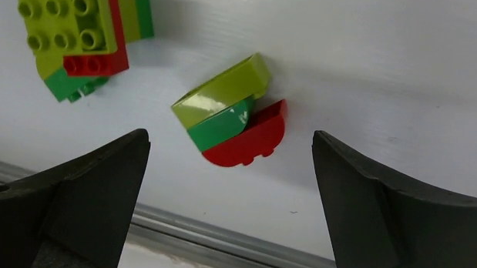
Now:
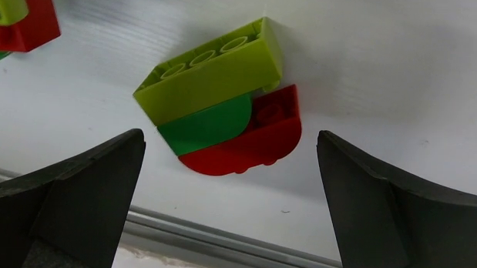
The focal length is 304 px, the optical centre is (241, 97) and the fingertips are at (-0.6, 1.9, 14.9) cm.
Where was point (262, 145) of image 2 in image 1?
[258, 139]
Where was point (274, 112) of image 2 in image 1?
[268, 116]
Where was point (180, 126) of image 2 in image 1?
[202, 128]
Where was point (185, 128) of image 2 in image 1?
[205, 129]
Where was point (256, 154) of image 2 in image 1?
[255, 146]
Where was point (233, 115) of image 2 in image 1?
[236, 116]
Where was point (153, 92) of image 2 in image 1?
[184, 103]
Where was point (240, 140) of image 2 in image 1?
[243, 135]
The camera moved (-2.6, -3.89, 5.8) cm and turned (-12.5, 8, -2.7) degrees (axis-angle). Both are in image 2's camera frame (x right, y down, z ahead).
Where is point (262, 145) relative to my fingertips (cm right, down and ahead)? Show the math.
Same point in image 1: (258, 139)
Lens distortion: small
With the camera's turn undone = (258, 139) rotated by (12.5, -8, 2.7) degrees = (215, 72)
Parallax in y = 72 - 145 = -73 px
Pixels from centre = 72 - 97 = -25 px
Depth = (focal length * move down - pixels from centre * move ahead) / parallax = (304 * (-3.89) - (-25) * 5.8) / (-73) = (-1182.56 - (-145)) / (-73) = -1037.56 / (-73) = 14.2 cm
Right of the camera = (x - centre x) * depth / focal length = (262 - 241) * 14.2 / 304 = 1.0 cm
Down from the camera = (y - centre y) * depth / focal length = (145 - 97) * 14.2 / 304 = 2.2 cm
From the fingertips = (right, down, depth) - fingertips = (1.0, 2.2, 14.2) - (-0.6, 1.9, 14.9) = (1.6, 0.3, -0.7) cm
Between the fingers? yes
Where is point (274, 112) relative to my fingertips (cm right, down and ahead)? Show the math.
Same point in image 1: (268, 116)
Lens distortion: small
With the camera's turn undone = (268, 116) rotated by (12.5, -8, 2.7) degrees = (226, 49)
Parallax in y = 49 - 112 = -63 px
Pixels from centre = 49 - 97 = -48 px
Depth = (focal length * move down - pixels from centre * move ahead) / parallax = (304 * (-3.89) - (-48) * 5.8) / (-63) = (-1182.56 - (-278.4)) / (-63) = -904.16 / (-63) = 14.4 cm
Right of the camera = (x - centre x) * depth / focal length = (274 - 241) * 14.4 / 304 = 1.6 cm
Down from the camera = (y - centre y) * depth / focal length = (112 - 97) * 14.4 / 304 = 0.7 cm
From the fingertips = (right, down, depth) - fingertips = (1.6, 0.7, 14.4) - (-0.6, 1.9, 14.9) = (2.2, -1.2, -0.5) cm
Between the fingers? maybe
